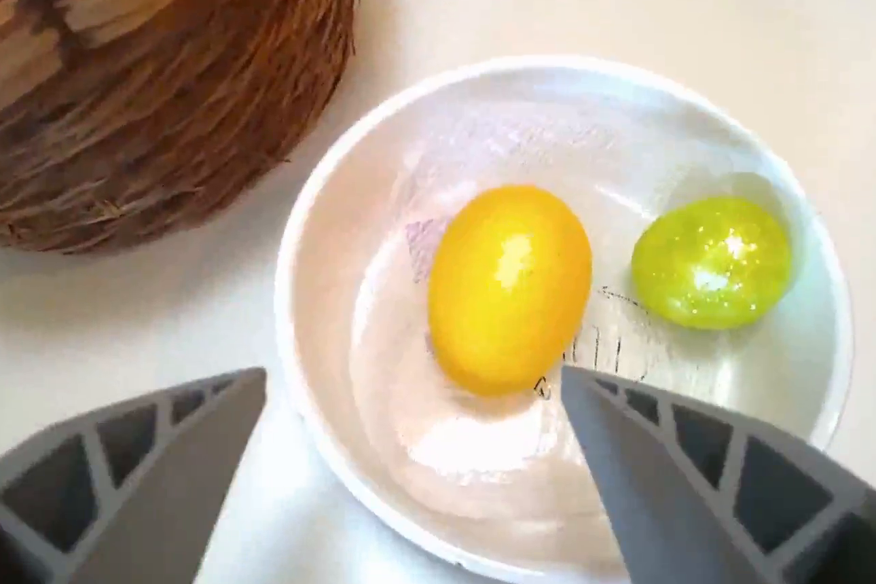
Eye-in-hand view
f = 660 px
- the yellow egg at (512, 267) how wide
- Probably around 3.9 centimeters.
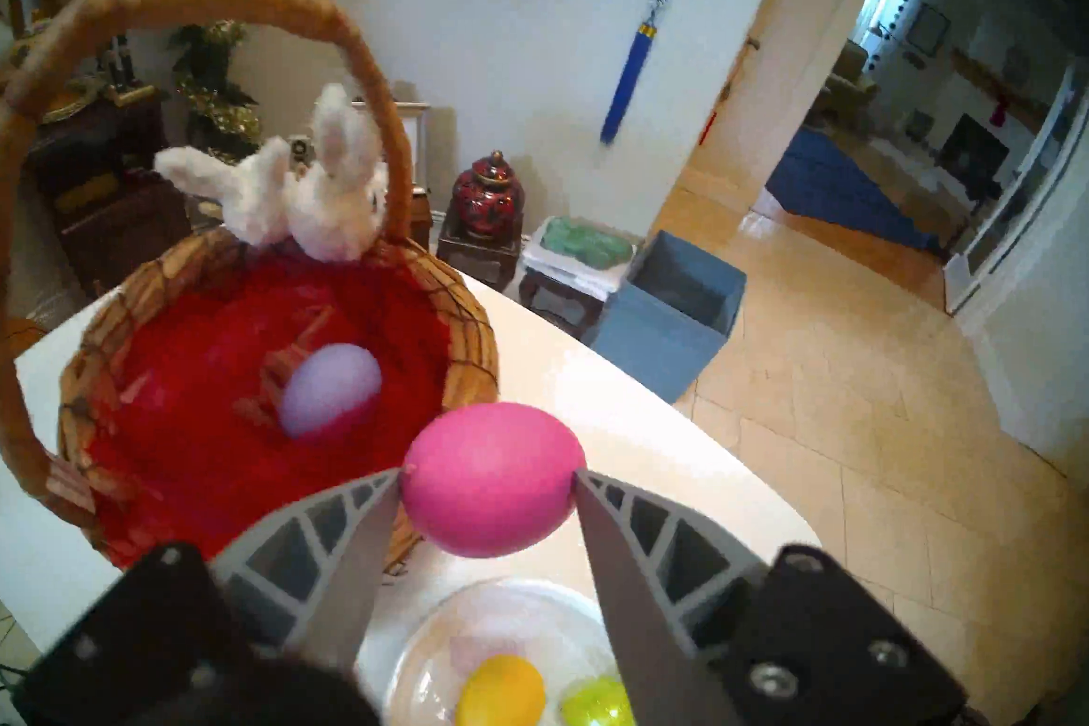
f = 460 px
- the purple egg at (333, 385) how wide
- Probably around 3.6 centimeters.
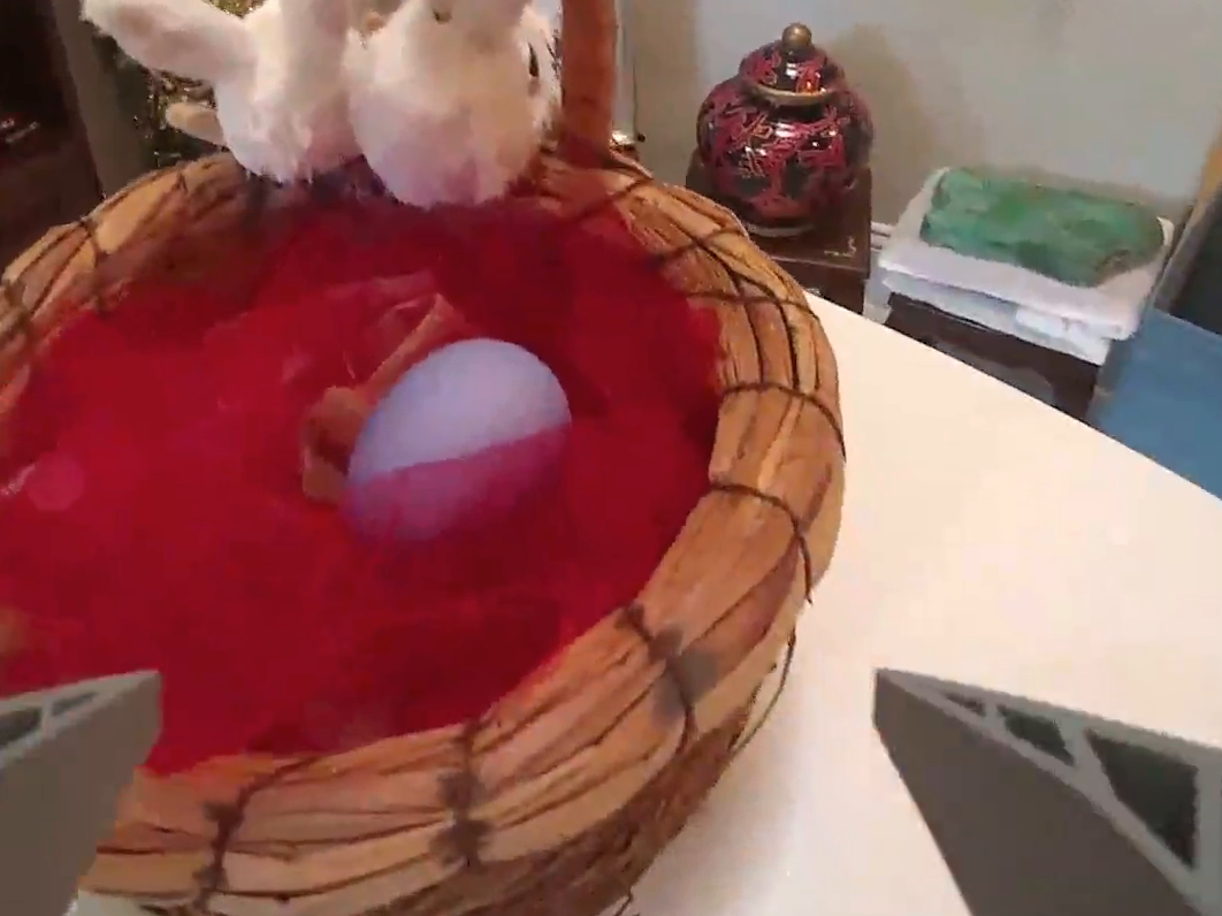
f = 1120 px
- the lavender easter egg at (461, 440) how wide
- Probably around 3.6 centimeters.
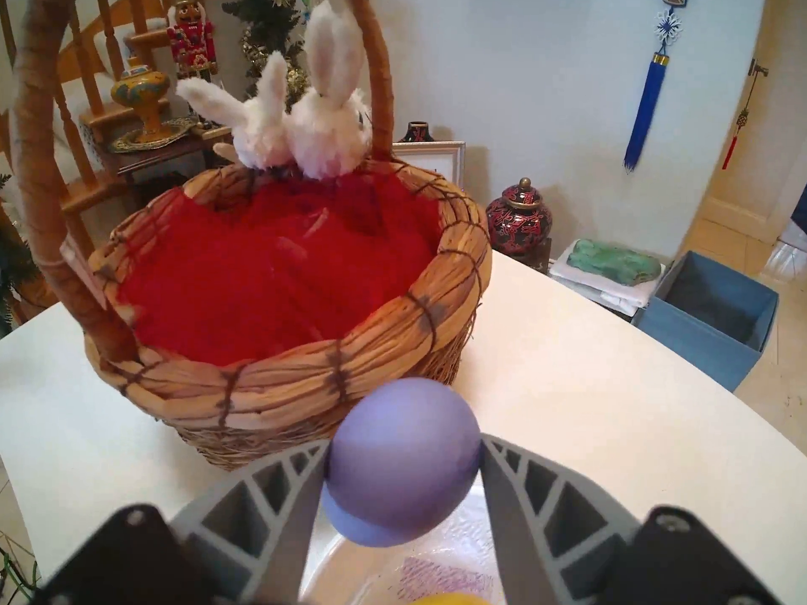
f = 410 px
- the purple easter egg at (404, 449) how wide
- Probably around 4.0 centimeters.
